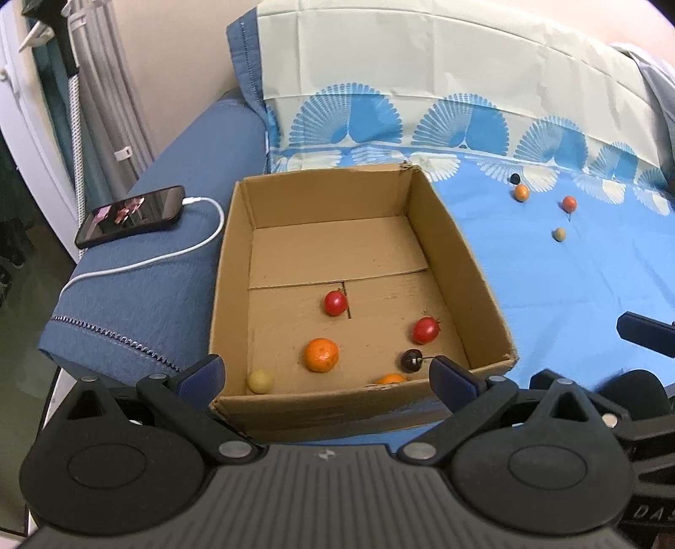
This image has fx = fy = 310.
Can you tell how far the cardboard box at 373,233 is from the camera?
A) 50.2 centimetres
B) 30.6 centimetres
A
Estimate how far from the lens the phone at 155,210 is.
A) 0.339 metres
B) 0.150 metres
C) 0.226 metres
A
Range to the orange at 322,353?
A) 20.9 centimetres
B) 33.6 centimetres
B
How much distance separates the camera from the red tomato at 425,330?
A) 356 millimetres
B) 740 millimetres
A
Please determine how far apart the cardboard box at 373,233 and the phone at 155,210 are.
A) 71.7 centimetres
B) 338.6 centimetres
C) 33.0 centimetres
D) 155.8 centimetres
C
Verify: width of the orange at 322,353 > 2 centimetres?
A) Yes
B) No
A
